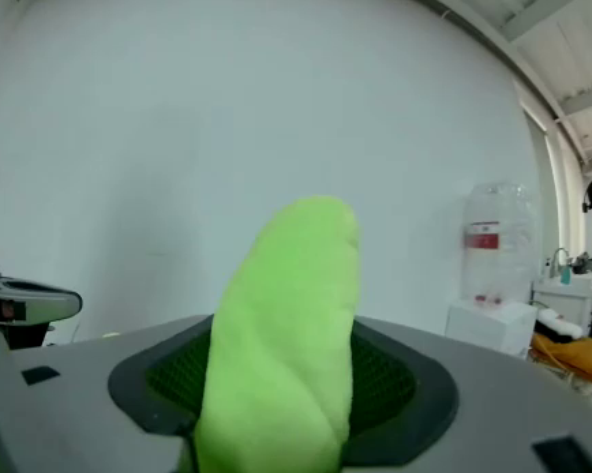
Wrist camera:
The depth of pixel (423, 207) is 0.725 meters.
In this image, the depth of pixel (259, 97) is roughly 0.569 meters.
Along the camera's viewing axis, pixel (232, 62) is 0.543 meters out.
